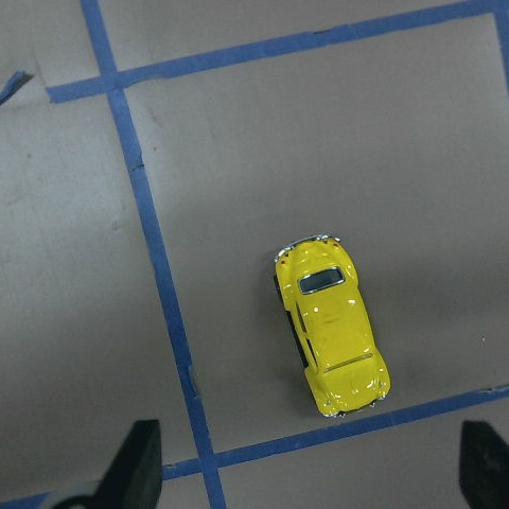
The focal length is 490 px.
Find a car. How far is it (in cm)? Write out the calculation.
Position in the image: (315, 275)
Endpoints: (302, 238), (359, 409)
Apparent size = √((359 − 302)² + (409 − 238)²) = 180 px
Physical size ≈ 10.4 cm
Depth = focal length × physical size ÷ apparent size = 490 × 10.4 ÷ 180 = 28.3 cm
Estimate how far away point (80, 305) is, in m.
0.293
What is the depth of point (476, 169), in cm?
30.2
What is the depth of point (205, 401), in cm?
30.4
